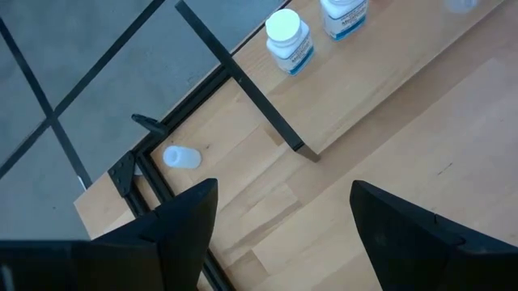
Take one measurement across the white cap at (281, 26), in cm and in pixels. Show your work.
True size ≈ 3.9 cm
Endpoints: (265, 26), (300, 26)
Size in pixels = 300 - 265 = 35 px
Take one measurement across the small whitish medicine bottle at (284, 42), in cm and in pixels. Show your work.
True size ≈ 5.1 cm
Endpoints: (271, 52), (308, 28)
Size in pixels = sqrt((308 - 271)^2 + (52 - 28)^2) = 44 px
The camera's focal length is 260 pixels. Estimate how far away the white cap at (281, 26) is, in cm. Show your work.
Depth = focal length * true size / size in pixels = 260 * 3.9 / 35 = 29.0 cm
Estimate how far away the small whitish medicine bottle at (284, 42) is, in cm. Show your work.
Depth = focal length * true size / size in pixels = 260 * 5.1 / 44 = 30.1 cm
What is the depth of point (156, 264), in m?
0.056
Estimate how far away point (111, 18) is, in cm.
176.2
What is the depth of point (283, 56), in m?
0.315
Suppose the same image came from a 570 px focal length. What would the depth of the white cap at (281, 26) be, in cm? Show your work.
Depth = focal length * true size / size in pixels = 570 * 3.9 / 35 = 63.5 cm
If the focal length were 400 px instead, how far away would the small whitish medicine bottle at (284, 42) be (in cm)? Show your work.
Depth = focal length * true size / size in pixels = 400 * 5.1 / 44 = 46.4 cm
